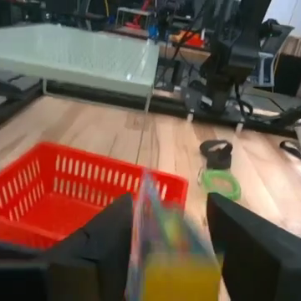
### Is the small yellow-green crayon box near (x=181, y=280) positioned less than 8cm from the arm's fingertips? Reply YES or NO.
YES

